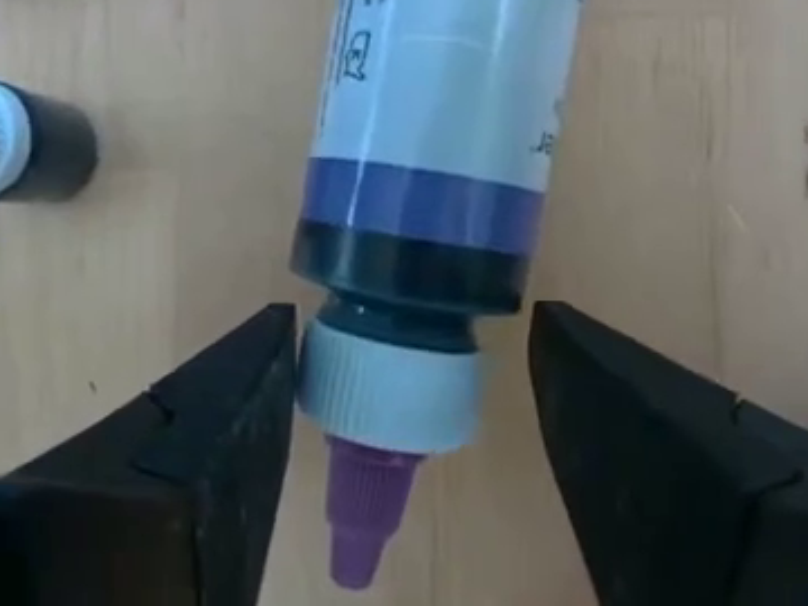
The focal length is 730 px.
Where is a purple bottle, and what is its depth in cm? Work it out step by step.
Position in the image: (452, 93)
Endpoints: (308, 165), (541, 205)
Span in the image = √((541 − 308)² + (205 − 165)²) = 236 px
True span ≈ 3.0 cm
Distance from the camera = focal length × true span ÷ span in the image = 730 × 3.0 ÷ 236 = 9.3 cm
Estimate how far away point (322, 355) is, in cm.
9.4
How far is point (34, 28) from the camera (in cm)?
13.0
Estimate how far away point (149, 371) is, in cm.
12.7
